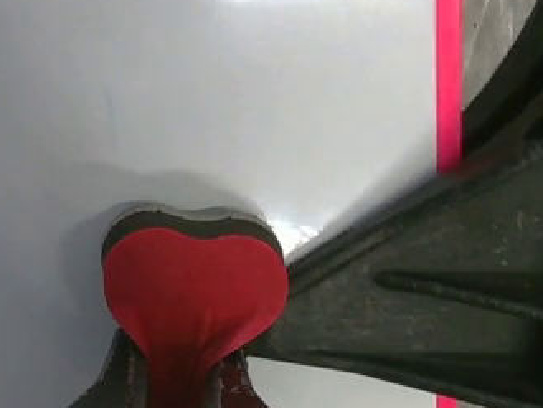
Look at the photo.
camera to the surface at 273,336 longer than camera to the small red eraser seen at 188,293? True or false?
true
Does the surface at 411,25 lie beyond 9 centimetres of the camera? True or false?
true
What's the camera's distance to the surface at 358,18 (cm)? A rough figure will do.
It's about 13 centimetres away.
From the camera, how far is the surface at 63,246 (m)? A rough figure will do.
That's 0.13 metres.
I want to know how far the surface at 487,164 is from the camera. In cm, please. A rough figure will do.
It's about 13 centimetres away.
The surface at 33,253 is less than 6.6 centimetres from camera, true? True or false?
false
